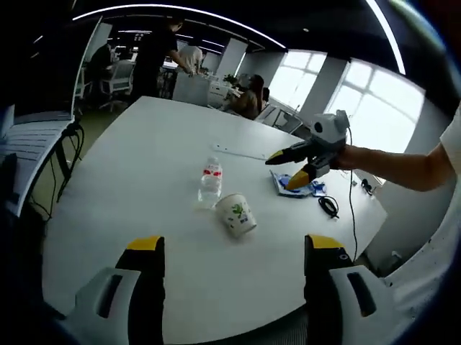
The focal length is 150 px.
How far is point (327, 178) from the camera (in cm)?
87.8
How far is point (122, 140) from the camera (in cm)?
41.3
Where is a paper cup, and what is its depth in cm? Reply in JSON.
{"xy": [234, 212], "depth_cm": 31.0}
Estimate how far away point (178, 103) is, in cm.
92.2
